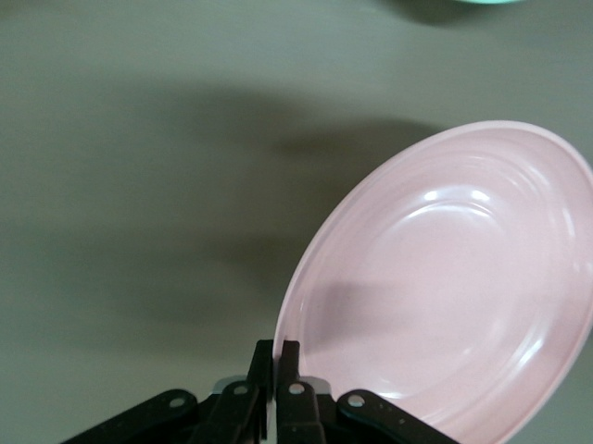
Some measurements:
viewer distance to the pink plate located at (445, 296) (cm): 21.0
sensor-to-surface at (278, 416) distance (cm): 10.1
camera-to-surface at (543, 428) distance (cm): 42.7
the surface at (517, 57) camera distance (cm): 24.8
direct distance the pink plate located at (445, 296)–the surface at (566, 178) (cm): 9.1
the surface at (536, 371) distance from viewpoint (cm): 22.8
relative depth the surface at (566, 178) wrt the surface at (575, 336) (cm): -3.4
